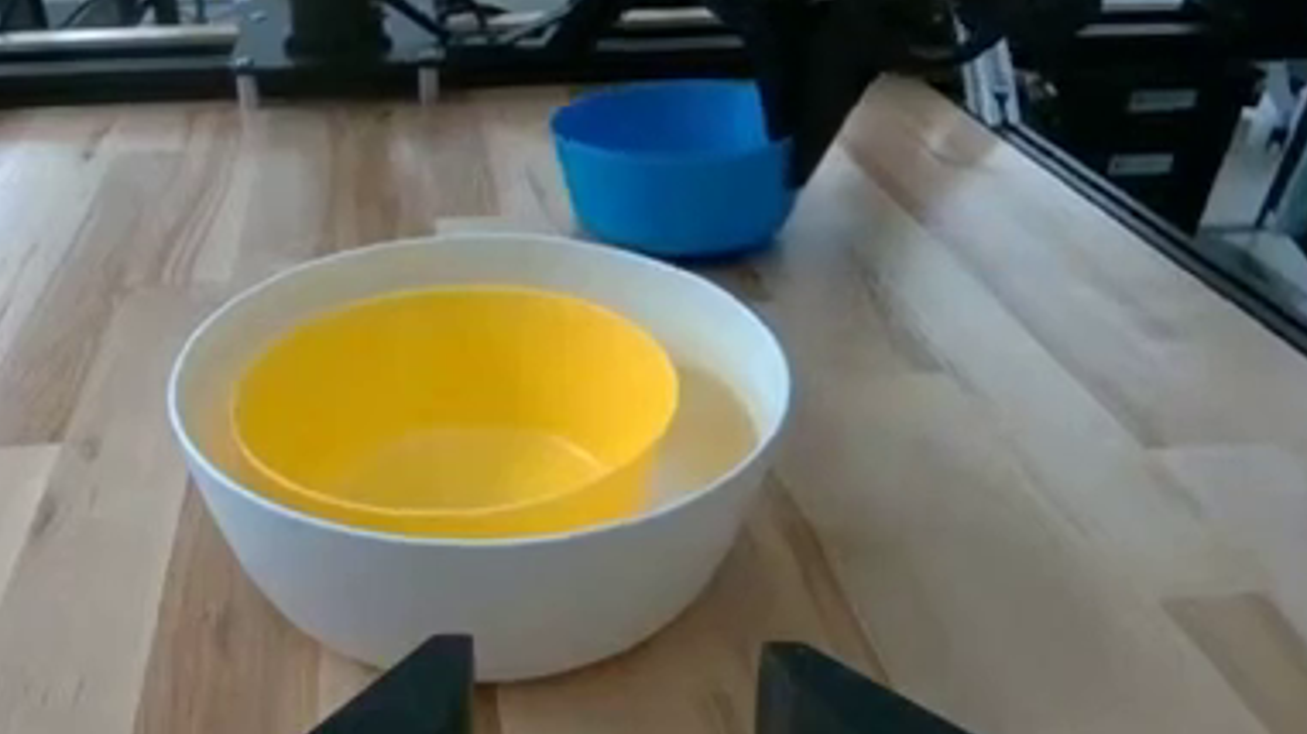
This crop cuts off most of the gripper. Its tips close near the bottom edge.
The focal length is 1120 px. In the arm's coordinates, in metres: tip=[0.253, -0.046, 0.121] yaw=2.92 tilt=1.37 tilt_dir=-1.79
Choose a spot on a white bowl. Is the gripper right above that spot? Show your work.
White bowl: pixel (509, 598)
Where the gripper would land: below the image
Error right in the image ≈ -0.014 m
Error up in the image ≈ 0.123 m
Image right, in the arm's axes = (cos(yaw), sin(yaw)) = (cos(2.92), sin(2.92)) = (-0.976, 0.220)
Image up, in the arm's axes = (-sin(yaw), cos(yaw)) = (-0.220, -0.976)
Move = error right * image right + error up * image up = -0.014 * (-0.976, 0.220) + 0.123 * (-0.220, -0.976) = (-0.013, -0.123) m
Target = tip + move = (0.253, -0.046) + (-0.013, -0.123) = (0.240, -0.169) m
Distance to move = sqrt((-0.013)^2 + (-0.123)^2) = 0.124 m
Lined up (within 0.02 m)? 0.124 >= 0.02, so no
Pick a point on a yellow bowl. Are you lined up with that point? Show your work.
Yellow bowl: pixel (457, 403)
Where the gripper would land: below the image
Error right in the image ≈ -0.033 m
Error up in the image ≈ 0.246 m
Image right, in the arm's axes = (cos(yaw), sin(yaw)) = (cos(2.92), sin(2.92)) = (-0.976, 0.220)
Image up, in the arm's axes = (-sin(yaw), cos(yaw)) = (-0.220, -0.976)
Move = error right * image right + error up * image up = -0.033 * (-0.976, 0.220) + 0.246 * (-0.220, -0.976) = (-0.022, -0.247) m
Target = tip + move = (0.253, -0.046) + (-0.022, -0.247) = (0.231, -0.293) m
Distance to move = sqrt((-0.022)^2 + (-0.247)^2) = 0.248 m
Lined up (within 0.02 m)? 0.248 >= 0.02, so no
